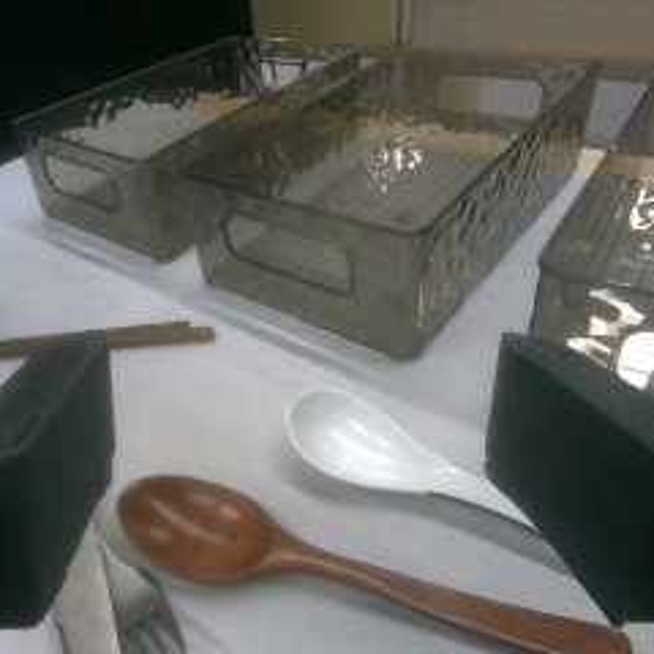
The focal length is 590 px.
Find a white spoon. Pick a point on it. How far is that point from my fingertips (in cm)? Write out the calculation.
Where the fingertips would meet: at (294, 361), depth ~ 11.2 cm
White spoon: at (347, 437), depth ~ 25.6 cm
Forward = object depth - fingertip depth = 25.6 - 11.2 = 14.4 cm
Right of the fingertips ~ 3.5 cm
Down from the fingertips ~ 4.1 cm
Total distance = sqrt(forward**2 + right**2 + down**2) = sqrt(14.4**2 + 3.5**2 + 4.1**2) = 15.4 cm
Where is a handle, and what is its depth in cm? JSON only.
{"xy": [461, 611], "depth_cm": 19.8}
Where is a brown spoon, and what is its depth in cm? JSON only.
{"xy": [197, 527], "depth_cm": 22.4}
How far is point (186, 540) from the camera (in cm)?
22.1
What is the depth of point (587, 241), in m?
0.32
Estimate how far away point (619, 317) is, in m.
0.22
